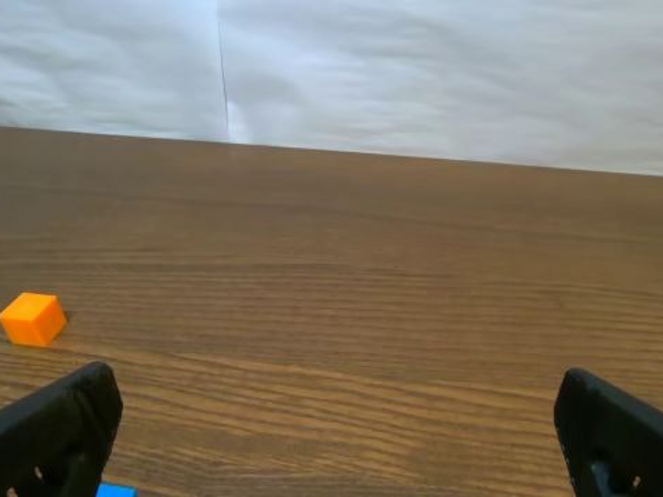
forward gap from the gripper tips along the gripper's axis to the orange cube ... 6.9in
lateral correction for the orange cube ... Left
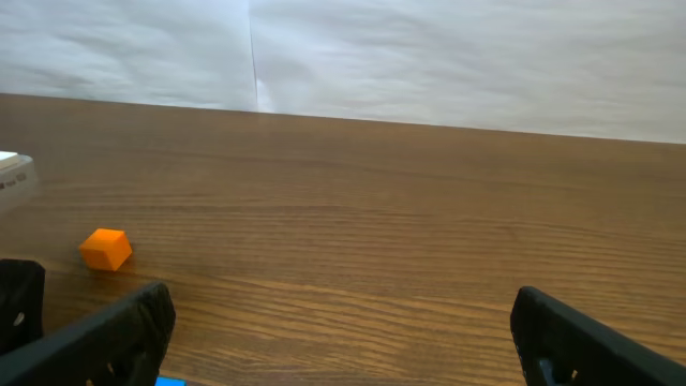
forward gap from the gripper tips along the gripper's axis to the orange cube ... 6.8in
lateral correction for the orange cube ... Left
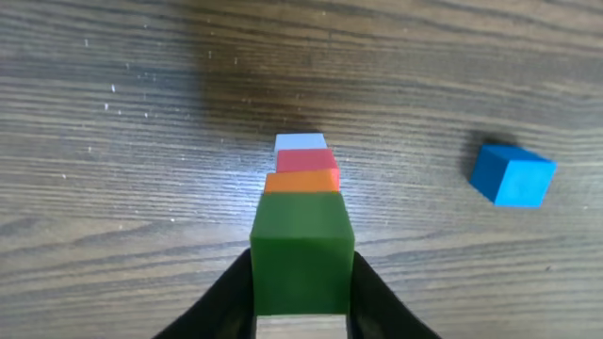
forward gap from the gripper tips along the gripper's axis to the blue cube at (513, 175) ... 2.7in
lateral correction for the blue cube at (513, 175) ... Right
